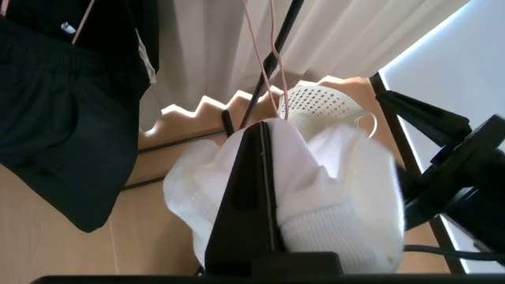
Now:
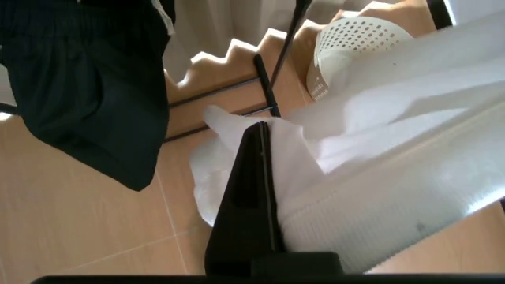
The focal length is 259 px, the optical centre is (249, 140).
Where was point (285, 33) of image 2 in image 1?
[251, 95]
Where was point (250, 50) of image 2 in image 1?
[219, 107]
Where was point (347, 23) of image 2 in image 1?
[306, 89]
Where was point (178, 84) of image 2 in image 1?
[146, 133]
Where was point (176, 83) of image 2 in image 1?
[144, 131]
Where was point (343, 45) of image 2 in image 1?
[303, 108]
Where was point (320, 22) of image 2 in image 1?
[283, 88]
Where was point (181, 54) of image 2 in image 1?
[154, 105]
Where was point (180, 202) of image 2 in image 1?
[133, 257]
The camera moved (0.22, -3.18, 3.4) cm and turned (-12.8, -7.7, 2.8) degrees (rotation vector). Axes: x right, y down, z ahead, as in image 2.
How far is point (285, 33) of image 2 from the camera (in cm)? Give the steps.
Match in image 1: (251, 95)
Lens distortion: small
Corrected for the turn = (251, 95) rotated by (12.8, 7.7, -2.8) degrees = (284, 30)
Disparity in y = 30 - 33 = -3 px, too small to triangulate
Estimated depth: about 130.6 cm
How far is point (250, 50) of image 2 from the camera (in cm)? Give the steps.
Match in image 1: (219, 107)
Lens distortion: small
Corrected for the turn = (219, 107) rotated by (12.8, 7.7, -2.8) degrees = (250, 47)
Disparity in y = 47 - 50 = -3 px, too small to triangulate
Estimated depth: about 133.0 cm
